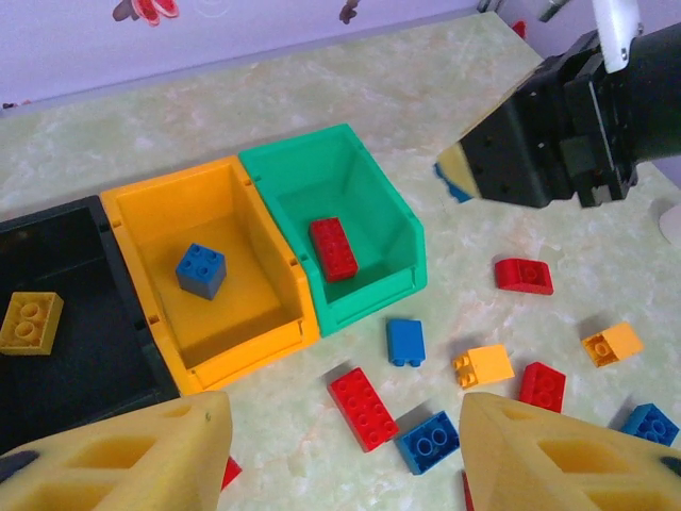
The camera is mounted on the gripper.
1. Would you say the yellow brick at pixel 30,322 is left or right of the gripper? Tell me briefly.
I'm going with left.
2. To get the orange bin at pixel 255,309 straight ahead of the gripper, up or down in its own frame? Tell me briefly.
Move the gripper down.
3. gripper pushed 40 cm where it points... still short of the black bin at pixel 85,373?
no
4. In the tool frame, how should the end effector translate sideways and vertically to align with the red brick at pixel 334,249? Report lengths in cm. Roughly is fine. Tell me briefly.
Move the gripper 1 cm left and 13 cm down.
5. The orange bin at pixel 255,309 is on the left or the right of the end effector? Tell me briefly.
Should be left.
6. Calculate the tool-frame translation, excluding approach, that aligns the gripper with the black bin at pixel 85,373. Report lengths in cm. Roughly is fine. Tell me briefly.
It's 22 cm left and 18 cm down.
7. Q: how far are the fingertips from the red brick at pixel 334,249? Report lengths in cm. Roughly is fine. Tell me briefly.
About 33 cm from the red brick at pixel 334,249.
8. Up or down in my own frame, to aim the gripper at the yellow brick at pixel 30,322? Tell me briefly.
The gripper should go down.
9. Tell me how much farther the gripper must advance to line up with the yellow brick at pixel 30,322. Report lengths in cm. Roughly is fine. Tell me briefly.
19 cm more.
